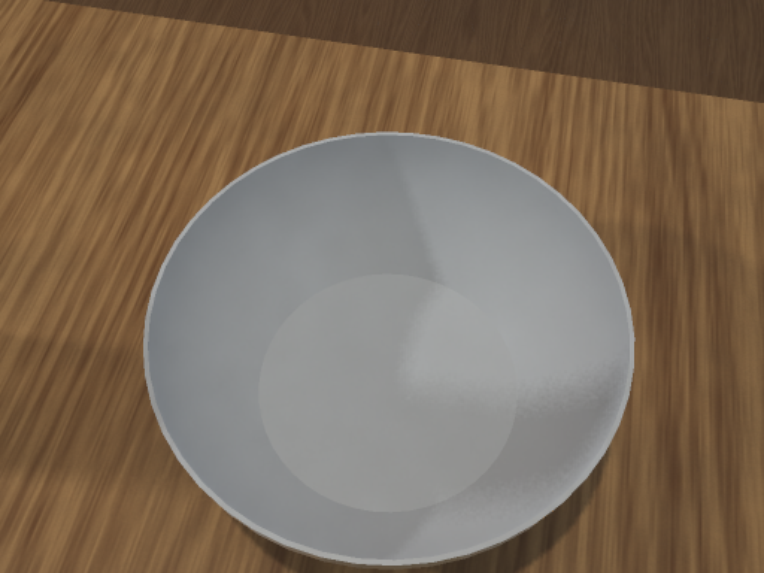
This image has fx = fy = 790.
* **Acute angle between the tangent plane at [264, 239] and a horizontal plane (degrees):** 61°
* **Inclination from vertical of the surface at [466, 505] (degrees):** 42°
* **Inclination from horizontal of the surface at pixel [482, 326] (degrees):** 1°
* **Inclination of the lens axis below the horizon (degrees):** 58°
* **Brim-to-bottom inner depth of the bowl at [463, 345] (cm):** 5 cm
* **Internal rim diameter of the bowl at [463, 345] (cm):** 15 cm
